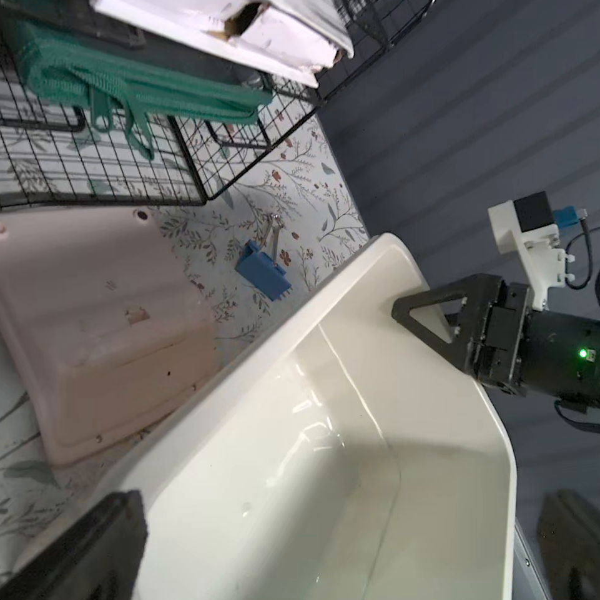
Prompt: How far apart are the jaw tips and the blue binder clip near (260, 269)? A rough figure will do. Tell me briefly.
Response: roughly 12 in

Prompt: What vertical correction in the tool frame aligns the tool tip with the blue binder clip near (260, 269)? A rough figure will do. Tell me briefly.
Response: Shift 3 in down.

